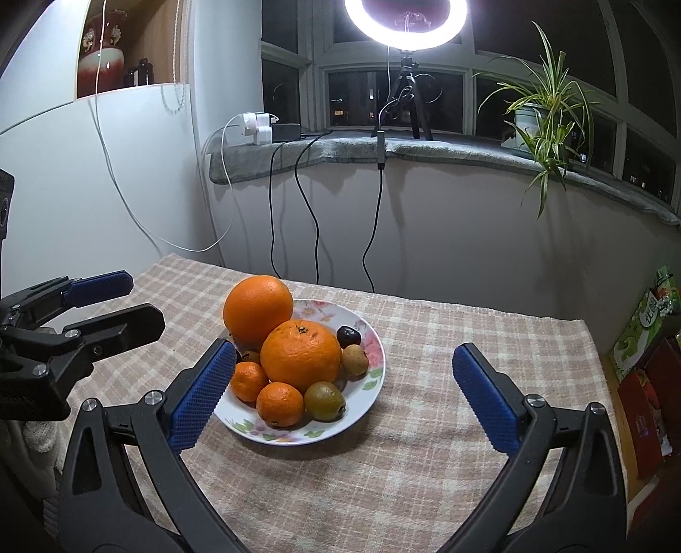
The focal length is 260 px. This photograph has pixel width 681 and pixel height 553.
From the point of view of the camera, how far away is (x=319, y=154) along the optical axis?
45.6 centimetres

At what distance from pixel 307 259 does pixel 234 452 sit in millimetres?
471

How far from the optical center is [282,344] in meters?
0.212

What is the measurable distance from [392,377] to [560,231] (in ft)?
1.430

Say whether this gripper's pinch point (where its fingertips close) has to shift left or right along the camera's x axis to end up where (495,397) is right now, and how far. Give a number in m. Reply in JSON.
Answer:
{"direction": "right", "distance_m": 0.050}

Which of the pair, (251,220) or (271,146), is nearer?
(271,146)

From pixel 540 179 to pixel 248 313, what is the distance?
0.497 meters

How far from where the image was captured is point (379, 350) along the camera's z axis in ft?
0.789

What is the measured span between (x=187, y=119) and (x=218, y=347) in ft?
2.104

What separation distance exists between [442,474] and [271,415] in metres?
0.147

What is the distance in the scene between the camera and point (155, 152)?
42.3 cm

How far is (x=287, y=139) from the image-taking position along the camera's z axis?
20.18 inches

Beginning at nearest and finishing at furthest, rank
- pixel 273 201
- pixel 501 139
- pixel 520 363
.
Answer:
pixel 520 363, pixel 273 201, pixel 501 139

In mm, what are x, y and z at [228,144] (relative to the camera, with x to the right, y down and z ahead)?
(-319, -348, 625)

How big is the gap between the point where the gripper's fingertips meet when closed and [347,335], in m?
0.120

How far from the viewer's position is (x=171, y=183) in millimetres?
493

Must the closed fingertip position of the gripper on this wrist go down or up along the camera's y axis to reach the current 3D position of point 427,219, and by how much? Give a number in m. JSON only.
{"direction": "up", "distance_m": 0.130}

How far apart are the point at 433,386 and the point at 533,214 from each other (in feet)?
1.230

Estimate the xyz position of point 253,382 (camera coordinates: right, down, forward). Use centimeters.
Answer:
(-7.8, 10.0, 20.5)

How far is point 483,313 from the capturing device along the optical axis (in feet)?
1.048

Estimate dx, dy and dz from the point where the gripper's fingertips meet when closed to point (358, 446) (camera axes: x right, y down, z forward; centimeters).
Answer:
(1.2, 11.4, 5.6)

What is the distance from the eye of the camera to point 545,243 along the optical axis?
400mm

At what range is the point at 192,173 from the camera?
0.547 meters

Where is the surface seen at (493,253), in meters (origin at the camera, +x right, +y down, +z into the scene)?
(0.297, -0.030, 0.452)

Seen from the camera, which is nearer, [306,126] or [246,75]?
[246,75]

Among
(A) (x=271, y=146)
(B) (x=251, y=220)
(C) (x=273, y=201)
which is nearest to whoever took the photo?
(A) (x=271, y=146)
